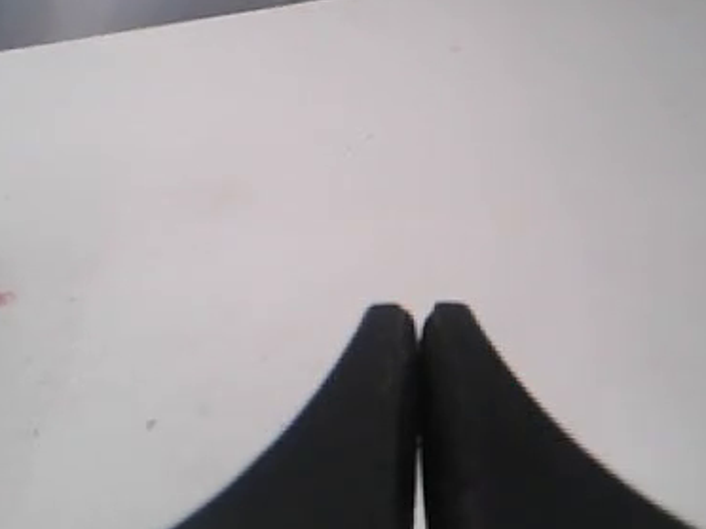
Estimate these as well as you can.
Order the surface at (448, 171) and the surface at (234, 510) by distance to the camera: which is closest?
The surface at (234, 510) is nearer the lens.

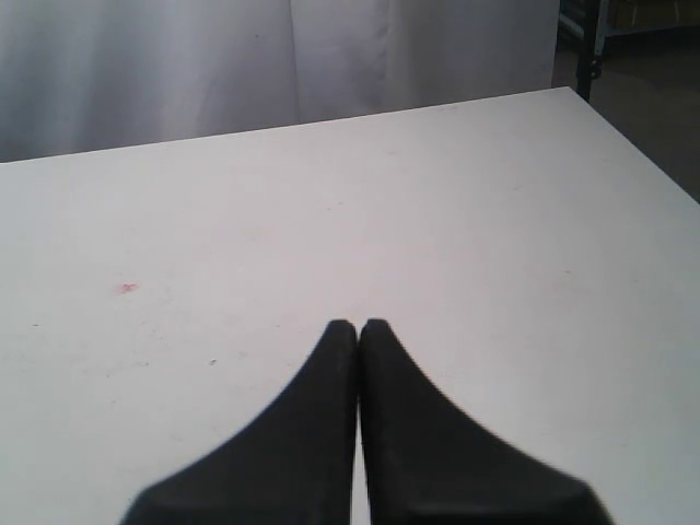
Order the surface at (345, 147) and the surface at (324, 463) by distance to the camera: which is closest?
The surface at (324, 463) is nearer the lens.

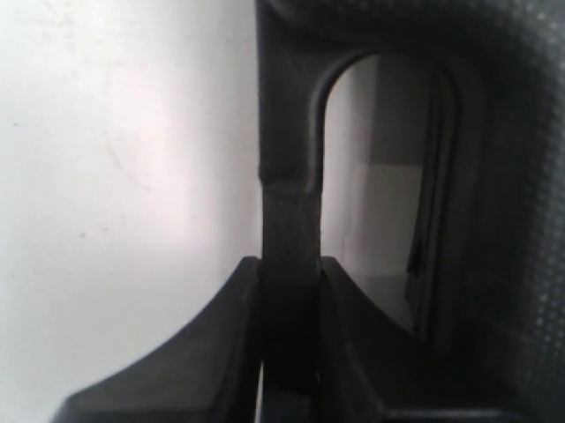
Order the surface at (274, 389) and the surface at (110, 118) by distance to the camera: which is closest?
The surface at (274, 389) is nearer the lens.

